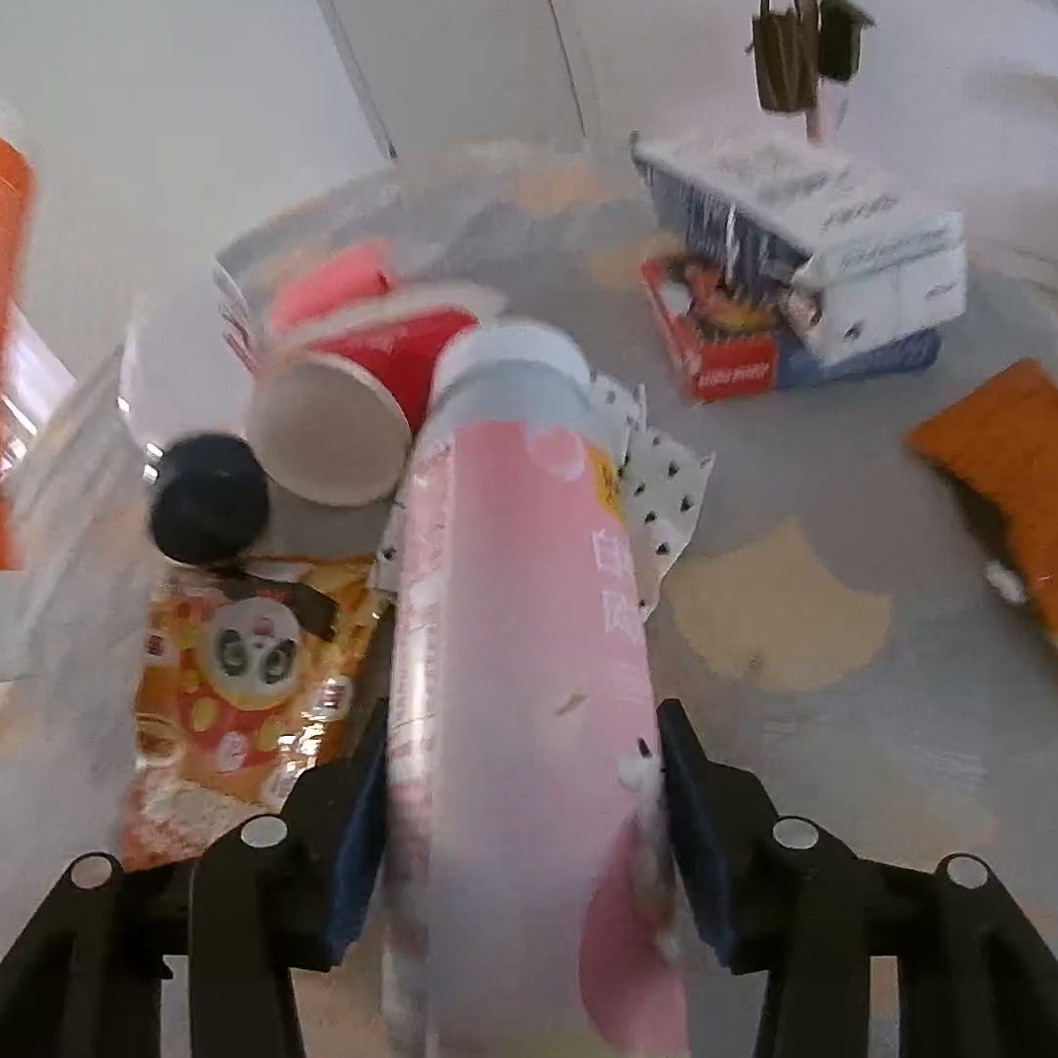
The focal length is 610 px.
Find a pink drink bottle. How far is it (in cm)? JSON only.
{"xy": [536, 1005], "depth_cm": 7.2}
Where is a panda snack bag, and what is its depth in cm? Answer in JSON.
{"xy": [251, 662], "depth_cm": 15.8}
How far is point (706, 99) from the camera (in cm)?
123.7
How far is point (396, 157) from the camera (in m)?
1.81
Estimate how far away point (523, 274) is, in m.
0.23
